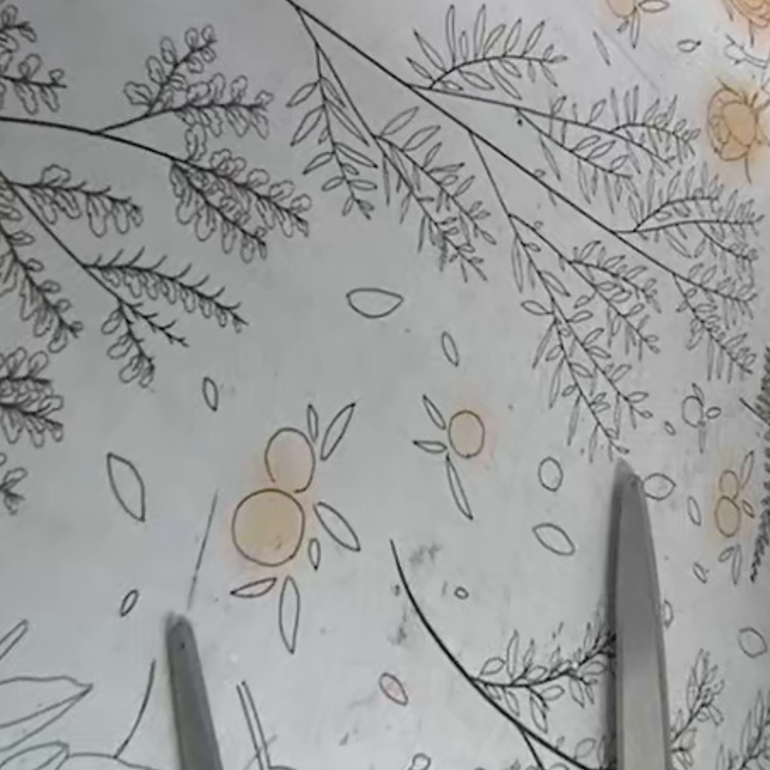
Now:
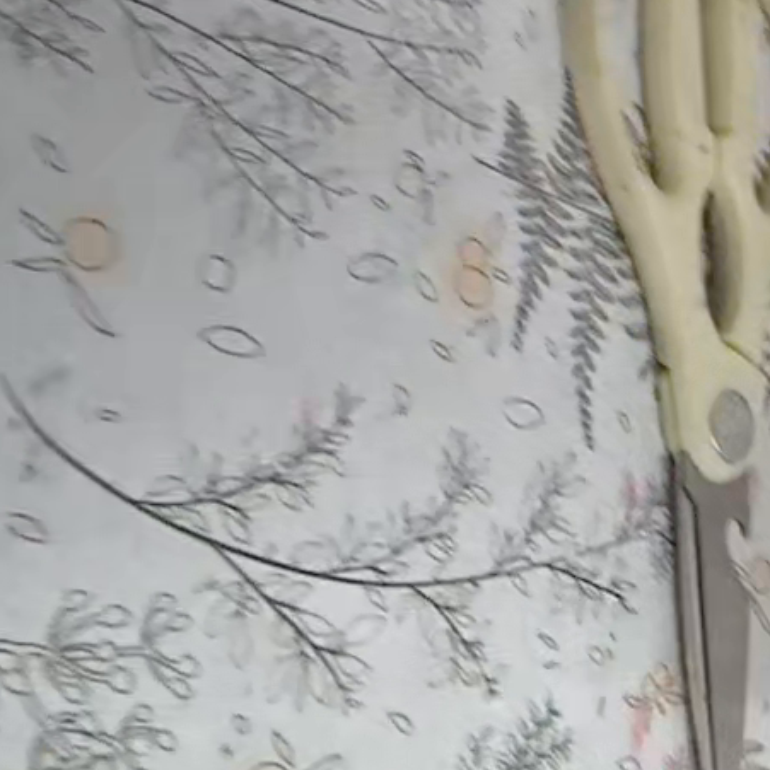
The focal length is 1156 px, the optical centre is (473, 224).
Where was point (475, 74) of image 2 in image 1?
[746, 321]
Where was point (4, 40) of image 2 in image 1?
[430, 243]
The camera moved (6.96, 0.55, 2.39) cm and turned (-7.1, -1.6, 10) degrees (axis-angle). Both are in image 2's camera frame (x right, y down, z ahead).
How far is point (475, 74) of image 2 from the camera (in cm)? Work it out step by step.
In image 1: (746, 321)
Lens distortion: small, but non-square pixels can throw off triangulation
Depth by eye: about 24.1 cm
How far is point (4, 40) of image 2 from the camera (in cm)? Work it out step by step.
In image 1: (430, 243)
Lens distortion: small, but non-square pixels can throw off triangulation
Depth by eye: about 18.0 cm
